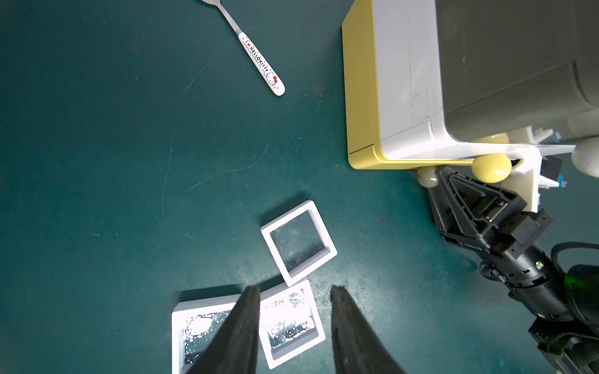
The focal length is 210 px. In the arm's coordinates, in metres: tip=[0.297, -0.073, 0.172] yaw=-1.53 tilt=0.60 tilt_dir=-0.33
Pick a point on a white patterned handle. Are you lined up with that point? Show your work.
White patterned handle: pixel (271, 78)
Spot straight below the gripper: (266, 242)
Error right in the image ≈ 0.004 m
Error up in the image ≈ 0.180 m
Image right, in the arm's axes = (cos(yaw), sin(yaw)) = (cos(-1.53), sin(-1.53)) = (0.041, -0.999)
Image up, in the arm's axes = (-sin(yaw), cos(yaw)) = (0.999, 0.041)
Move = error right · image right + error up · image up = 0.004 · (0.041, -0.999) + 0.180 · (0.999, 0.041) = (0.180, 0.003) m
Goal = tip + move = (0.297, -0.073) + (0.180, 0.003) = (0.477, -0.070) m
Distance to move = √(0.180² + 0.003²) = 0.180 m
Lined up (within 0.02 m)? 0.180 ≥ 0.02, so no
